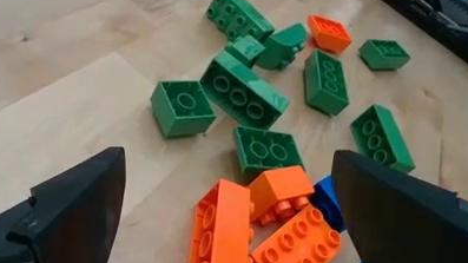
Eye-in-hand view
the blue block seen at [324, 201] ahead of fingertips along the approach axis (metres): 0.114
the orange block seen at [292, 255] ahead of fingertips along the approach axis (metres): 0.076
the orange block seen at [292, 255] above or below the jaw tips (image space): below
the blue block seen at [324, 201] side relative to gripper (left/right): right
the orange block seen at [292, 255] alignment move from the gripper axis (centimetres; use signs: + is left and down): -4.6, 9.7
